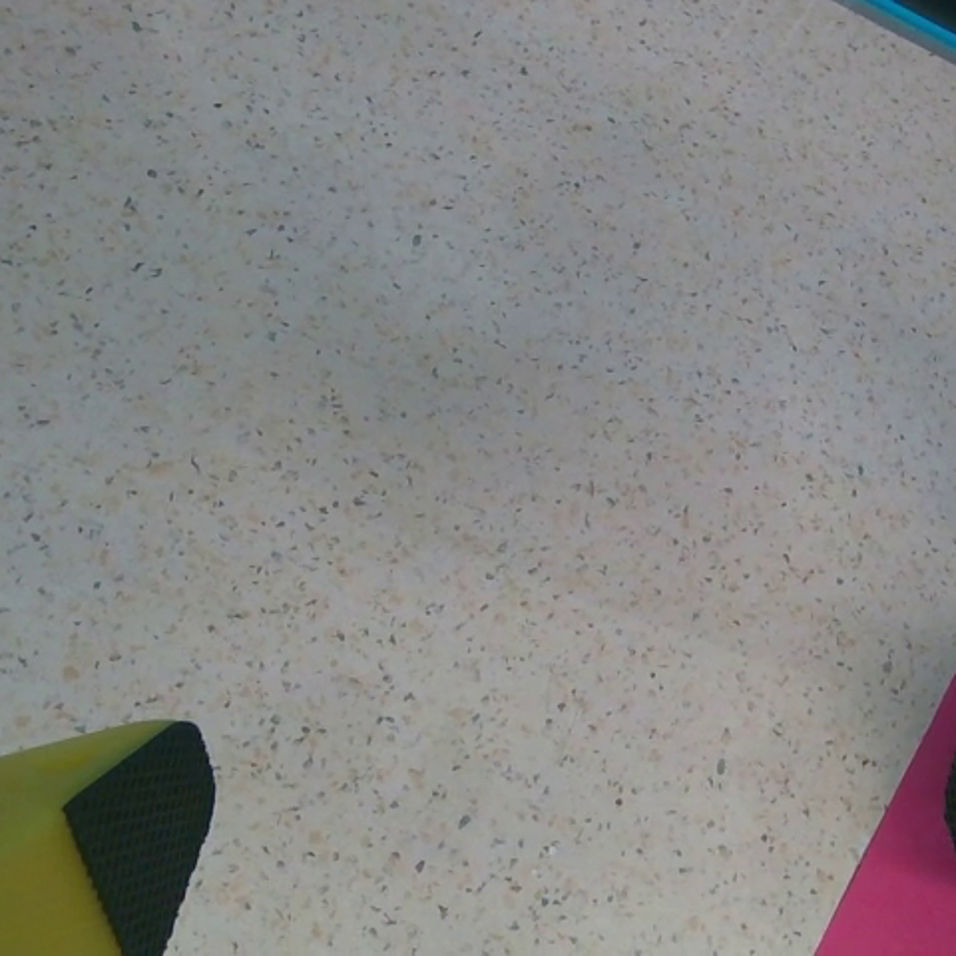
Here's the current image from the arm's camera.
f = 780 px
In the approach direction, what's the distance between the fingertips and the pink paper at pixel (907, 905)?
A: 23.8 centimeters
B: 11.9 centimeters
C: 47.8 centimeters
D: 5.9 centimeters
B
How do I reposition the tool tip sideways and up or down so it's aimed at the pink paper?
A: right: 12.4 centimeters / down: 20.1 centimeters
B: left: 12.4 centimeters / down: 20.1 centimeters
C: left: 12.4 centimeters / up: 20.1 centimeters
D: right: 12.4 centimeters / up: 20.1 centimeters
A
